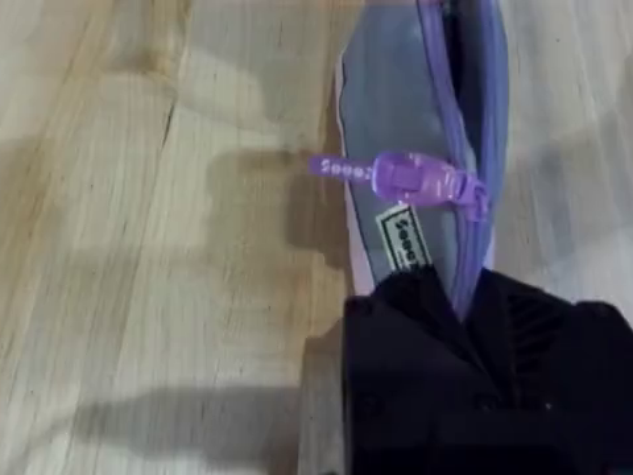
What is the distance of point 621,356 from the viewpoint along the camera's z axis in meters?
0.13

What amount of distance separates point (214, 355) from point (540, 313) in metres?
0.16

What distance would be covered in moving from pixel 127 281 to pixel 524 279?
0.721 feet

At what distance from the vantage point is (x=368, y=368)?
136mm

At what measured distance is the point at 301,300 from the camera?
0.26 meters

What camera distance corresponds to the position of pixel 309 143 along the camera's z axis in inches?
11.67

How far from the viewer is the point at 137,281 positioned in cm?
25.5

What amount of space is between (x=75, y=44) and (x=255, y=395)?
0.801ft

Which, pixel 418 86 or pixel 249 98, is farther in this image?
pixel 249 98

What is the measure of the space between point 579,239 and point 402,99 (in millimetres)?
165

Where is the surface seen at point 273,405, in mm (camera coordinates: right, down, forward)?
(-21, 83, 237)

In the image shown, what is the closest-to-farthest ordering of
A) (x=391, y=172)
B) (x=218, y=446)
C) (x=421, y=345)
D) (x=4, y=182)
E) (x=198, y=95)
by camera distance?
1. (x=421, y=345)
2. (x=391, y=172)
3. (x=218, y=446)
4. (x=4, y=182)
5. (x=198, y=95)

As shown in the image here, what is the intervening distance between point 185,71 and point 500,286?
23.9 centimetres

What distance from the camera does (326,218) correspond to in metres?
0.28

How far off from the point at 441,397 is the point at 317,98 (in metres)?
0.23

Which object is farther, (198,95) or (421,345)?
(198,95)

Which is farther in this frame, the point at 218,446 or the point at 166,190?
the point at 166,190

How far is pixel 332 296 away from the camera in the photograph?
0.855 feet

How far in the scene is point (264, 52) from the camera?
32.1 cm

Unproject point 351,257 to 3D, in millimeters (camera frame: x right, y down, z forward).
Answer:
(18, 11, 249)

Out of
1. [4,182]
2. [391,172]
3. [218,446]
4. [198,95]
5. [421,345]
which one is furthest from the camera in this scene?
[198,95]

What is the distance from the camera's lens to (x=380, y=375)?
13.3 centimetres

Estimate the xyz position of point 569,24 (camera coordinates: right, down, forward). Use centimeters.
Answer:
(19.1, -16.1, 35.7)
